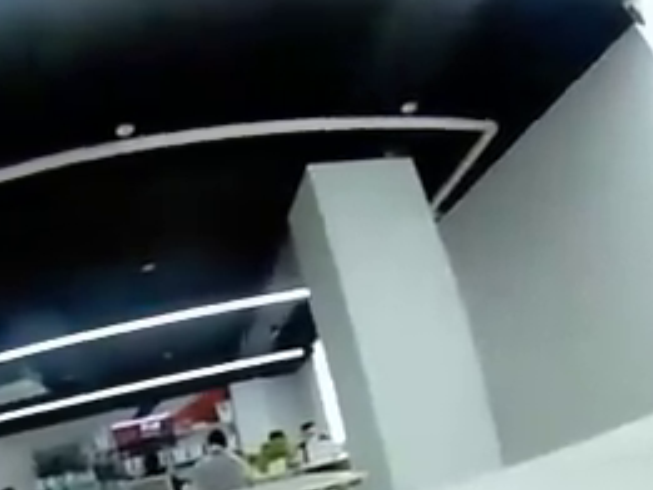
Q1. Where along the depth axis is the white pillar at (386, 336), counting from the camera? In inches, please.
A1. 108.4 inches.

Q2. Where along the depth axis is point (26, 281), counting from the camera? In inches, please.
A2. 126.3 inches.

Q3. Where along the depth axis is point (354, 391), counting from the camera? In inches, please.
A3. 111.8 inches.

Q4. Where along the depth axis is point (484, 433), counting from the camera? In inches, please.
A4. 104.3 inches.

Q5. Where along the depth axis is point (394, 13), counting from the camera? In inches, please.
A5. 87.2 inches.

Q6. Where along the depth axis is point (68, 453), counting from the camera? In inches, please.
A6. 158.0 inches.

